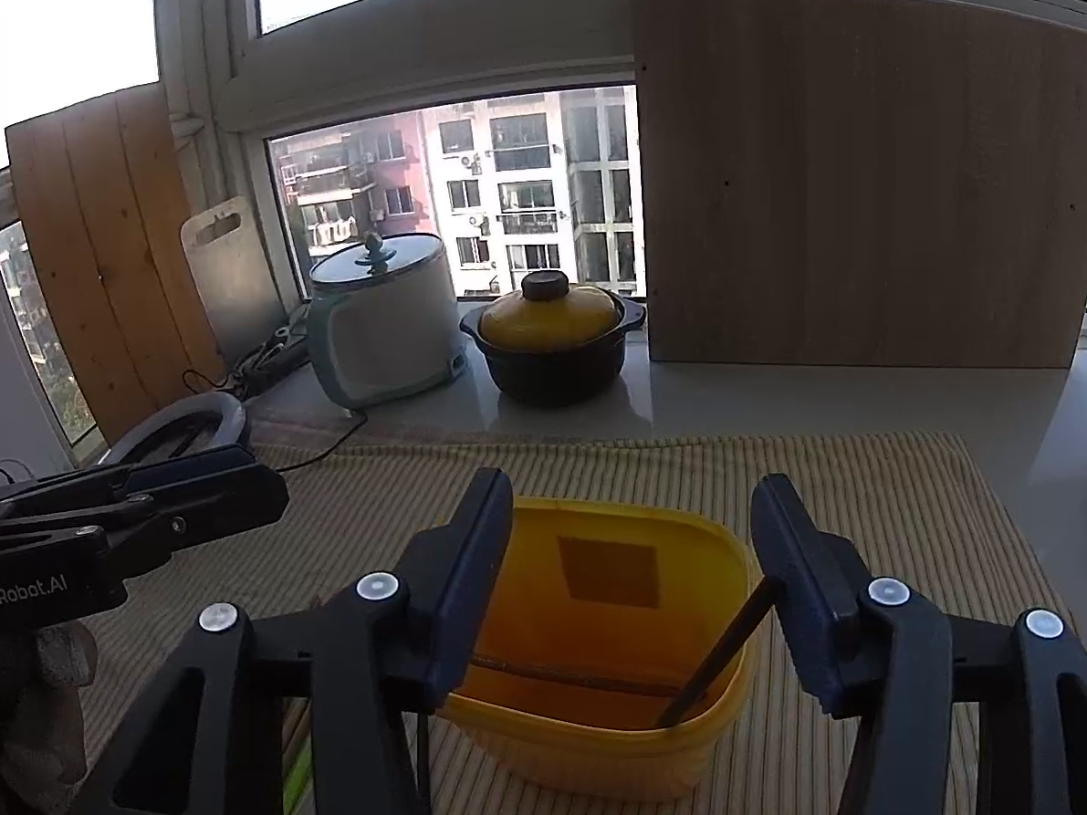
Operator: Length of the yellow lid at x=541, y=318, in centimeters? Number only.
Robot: 14.5
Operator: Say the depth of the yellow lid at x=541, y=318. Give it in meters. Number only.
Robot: 0.567
